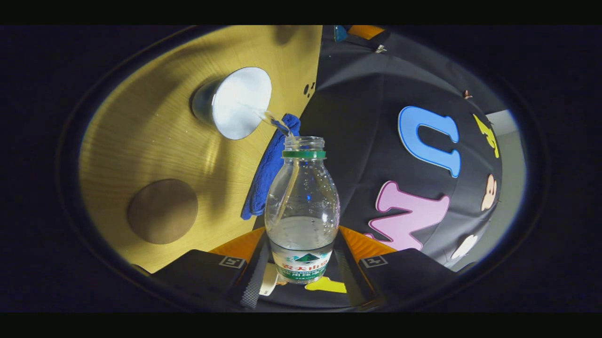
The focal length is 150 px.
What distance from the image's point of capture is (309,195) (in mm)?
100

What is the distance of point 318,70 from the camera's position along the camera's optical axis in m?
0.423

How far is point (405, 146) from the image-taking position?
0.404 m

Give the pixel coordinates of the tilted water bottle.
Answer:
[302, 206]

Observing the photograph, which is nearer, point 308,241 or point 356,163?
point 308,241

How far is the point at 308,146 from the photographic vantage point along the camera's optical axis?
99mm

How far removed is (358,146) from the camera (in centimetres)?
44.7

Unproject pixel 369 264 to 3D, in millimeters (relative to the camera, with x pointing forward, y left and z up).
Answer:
(67, -40, -63)

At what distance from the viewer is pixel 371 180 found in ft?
1.378

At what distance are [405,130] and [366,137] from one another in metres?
0.151

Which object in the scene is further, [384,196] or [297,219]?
[384,196]

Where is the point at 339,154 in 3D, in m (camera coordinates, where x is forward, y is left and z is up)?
(0.458, -0.118, 0.066)

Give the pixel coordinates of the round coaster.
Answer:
(162, 211)

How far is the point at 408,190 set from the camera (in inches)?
15.22

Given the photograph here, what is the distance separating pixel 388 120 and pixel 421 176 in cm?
24.3

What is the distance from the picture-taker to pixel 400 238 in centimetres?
37.3

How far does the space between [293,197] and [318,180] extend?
0.022 metres

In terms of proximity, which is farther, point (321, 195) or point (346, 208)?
point (346, 208)

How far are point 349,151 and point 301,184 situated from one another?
0.392m
